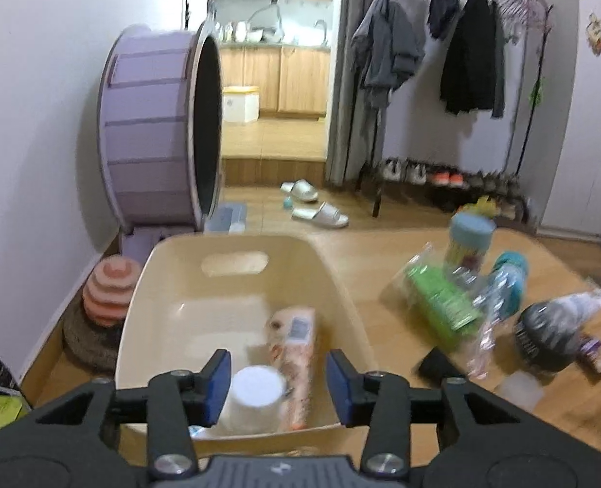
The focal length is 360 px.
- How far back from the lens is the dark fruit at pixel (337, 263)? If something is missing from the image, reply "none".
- none
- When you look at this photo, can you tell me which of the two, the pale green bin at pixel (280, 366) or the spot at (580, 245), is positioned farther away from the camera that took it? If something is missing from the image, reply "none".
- none
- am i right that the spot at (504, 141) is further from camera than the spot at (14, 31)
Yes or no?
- yes
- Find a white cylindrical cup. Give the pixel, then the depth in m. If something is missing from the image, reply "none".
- (255, 399), 0.169 m
